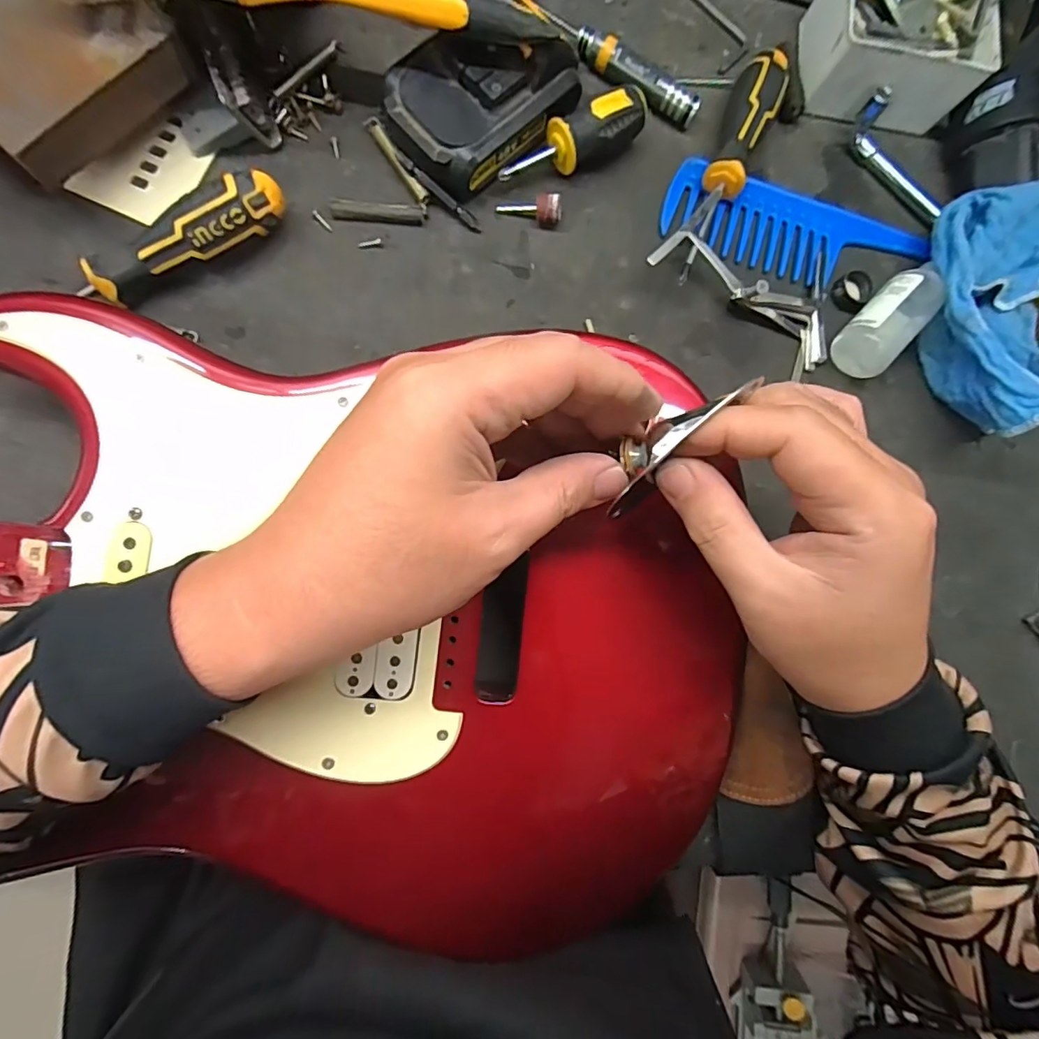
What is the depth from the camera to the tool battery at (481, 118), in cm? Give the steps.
Opposite edges: (416, 165), (566, 42)
True span across the line of sight ≈ 11.4 cm
Span in the image = √((566 − 416)² + (165 − 42)²) = 194 px
Focal length ≈ 520 px
Depth = focal length × true span / span in the image = 520 × 11.4 / 194 = 30.6 cm
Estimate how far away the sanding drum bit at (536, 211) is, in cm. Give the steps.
Opposite edges: (495, 211), (562, 211)
True span across the line of sight ≈ 4.1 cm
Span in the image = 562 − 495 = 67 px
Depth = focal length × true span / span in the image = 520 × 4.1 / 67 = 31.8 cm
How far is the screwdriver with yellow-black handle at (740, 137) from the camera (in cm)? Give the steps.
Opposite edges: (784, 46), (726, 208)
True span across the line of sight ≈ 10.9 cm
Span in the image = √((784 − 726)² + (208 − 46)²) = 172 px
Depth = focal length × true span / span in the image = 520 × 10.9 / 172 = 33.0 cm
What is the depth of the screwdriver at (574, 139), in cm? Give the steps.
Opposite edges: (501, 179), (646, 104)
True span across the line of sight ≈ 10.0 cm
Span in the image = √((646 − 501)² + (179 − 104)²) = 163 px
Depth = focal length × true span / span in the image = 520 × 10.0 / 163 = 31.9 cm
